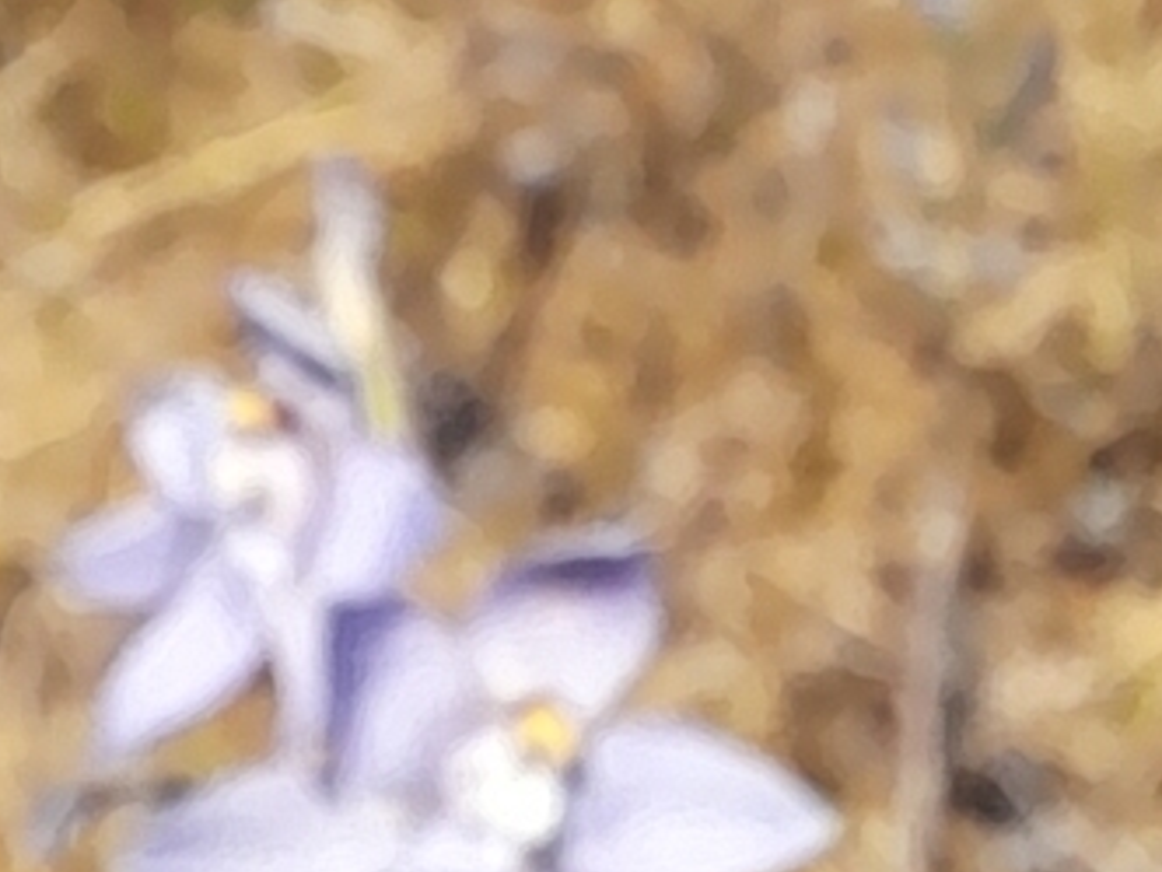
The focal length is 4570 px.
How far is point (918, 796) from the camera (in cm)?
28.3
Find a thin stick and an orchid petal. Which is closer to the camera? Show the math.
Thin stick: pixel (915, 824), depth ≈ 28.2 cm
Orchid petal: pixel (260, 849), depth ≈ 21.5 cm
Depths: 21.5 < 28.2
Answer: orchid petal
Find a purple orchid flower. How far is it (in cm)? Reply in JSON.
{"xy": [495, 821], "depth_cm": 21.8}
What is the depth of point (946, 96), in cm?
31.9
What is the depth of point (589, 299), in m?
0.309
